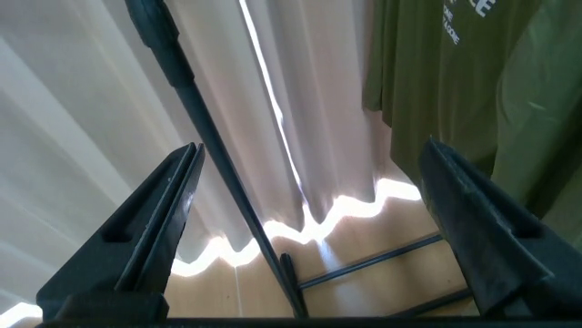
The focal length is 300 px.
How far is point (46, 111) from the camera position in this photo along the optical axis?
49.3 centimetres

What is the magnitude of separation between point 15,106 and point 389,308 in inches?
34.14

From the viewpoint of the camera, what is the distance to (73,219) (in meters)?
0.678

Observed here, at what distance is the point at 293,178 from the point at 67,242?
0.585m

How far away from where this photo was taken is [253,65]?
520mm

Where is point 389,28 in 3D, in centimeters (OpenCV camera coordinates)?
(15.4, -20.9, 45.2)

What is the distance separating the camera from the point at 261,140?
64.0cm

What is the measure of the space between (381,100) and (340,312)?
21.04 inches

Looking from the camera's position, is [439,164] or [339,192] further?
[339,192]

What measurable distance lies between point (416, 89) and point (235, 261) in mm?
694

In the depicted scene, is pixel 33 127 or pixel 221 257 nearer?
pixel 33 127

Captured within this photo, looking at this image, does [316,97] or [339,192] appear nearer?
[316,97]

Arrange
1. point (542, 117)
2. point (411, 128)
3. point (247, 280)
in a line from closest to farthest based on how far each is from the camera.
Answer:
point (542, 117) → point (411, 128) → point (247, 280)

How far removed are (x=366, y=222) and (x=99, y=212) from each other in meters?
0.712

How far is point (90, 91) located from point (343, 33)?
0.454 m

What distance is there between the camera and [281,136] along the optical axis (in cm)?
63.7

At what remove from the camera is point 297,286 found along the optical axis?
797mm

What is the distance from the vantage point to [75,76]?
18.59 inches

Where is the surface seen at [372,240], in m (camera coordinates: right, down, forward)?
(0.239, 0.220, 0.848)

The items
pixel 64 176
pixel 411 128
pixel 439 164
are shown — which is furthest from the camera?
pixel 64 176

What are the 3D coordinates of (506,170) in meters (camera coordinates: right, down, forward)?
(0.176, 0.005, 0.238)

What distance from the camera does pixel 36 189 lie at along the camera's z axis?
596mm

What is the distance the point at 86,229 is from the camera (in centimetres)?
71.2
